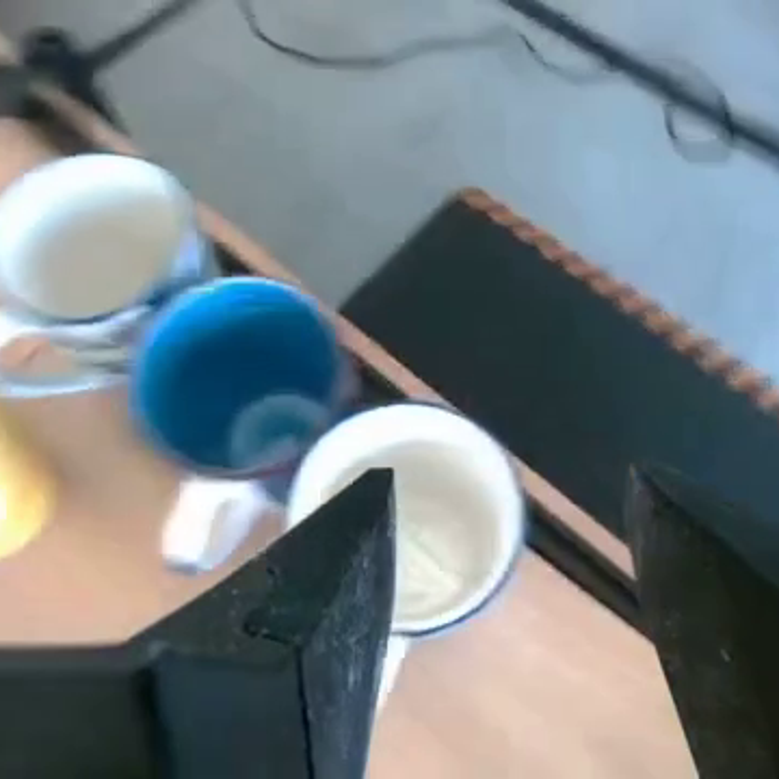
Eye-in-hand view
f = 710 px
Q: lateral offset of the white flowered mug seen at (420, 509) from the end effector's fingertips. 1.8 cm left, roughly.
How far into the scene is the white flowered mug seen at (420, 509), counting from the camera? It's about 25.0 cm away.
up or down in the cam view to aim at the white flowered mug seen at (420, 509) Should be down.
